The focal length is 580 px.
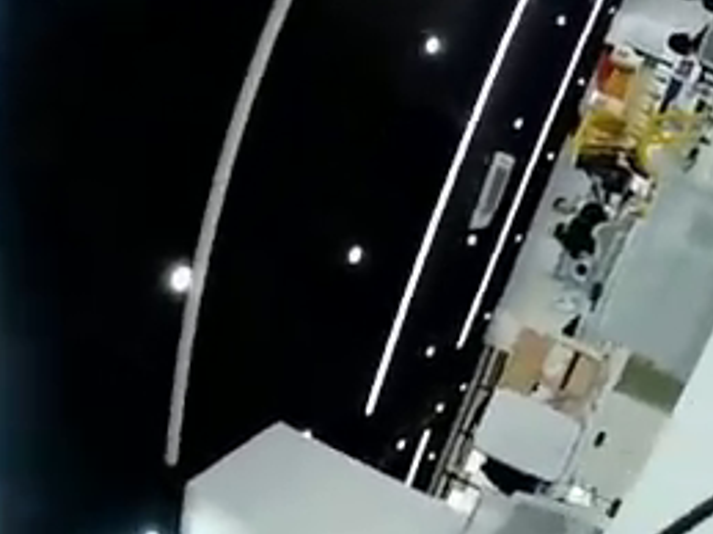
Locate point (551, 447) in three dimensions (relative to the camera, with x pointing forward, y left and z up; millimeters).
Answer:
(2194, -796, -725)

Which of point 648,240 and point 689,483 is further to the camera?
point 648,240

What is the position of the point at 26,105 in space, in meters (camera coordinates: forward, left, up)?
(1.946, 1.278, 0.701)

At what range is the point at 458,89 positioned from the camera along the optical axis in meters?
4.607

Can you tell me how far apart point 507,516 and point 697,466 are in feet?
6.247

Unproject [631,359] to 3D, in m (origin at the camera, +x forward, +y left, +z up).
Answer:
(2.061, -1.064, -0.328)

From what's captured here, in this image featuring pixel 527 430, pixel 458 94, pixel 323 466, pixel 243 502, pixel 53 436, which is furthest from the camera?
pixel 458 94

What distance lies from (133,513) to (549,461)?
2470 mm

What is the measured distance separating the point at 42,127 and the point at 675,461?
2.352 m

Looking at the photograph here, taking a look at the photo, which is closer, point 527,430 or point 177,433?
point 527,430

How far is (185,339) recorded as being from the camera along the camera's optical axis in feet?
9.273

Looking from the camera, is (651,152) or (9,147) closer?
(9,147)

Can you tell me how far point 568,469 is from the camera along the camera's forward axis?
2089mm

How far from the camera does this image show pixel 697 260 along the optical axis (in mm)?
1170

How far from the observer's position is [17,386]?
230.4 centimetres

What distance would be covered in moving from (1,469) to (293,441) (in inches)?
75.53

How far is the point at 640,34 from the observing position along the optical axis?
16.153 ft

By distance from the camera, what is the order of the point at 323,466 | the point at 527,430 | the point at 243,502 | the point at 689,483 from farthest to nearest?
the point at 323,466 > the point at 243,502 > the point at 527,430 > the point at 689,483

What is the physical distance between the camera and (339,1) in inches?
126.70

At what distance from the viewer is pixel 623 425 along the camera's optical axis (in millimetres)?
2018

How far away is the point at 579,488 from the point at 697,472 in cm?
179.4

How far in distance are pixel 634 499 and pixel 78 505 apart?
293.4cm

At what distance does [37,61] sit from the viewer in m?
1.904
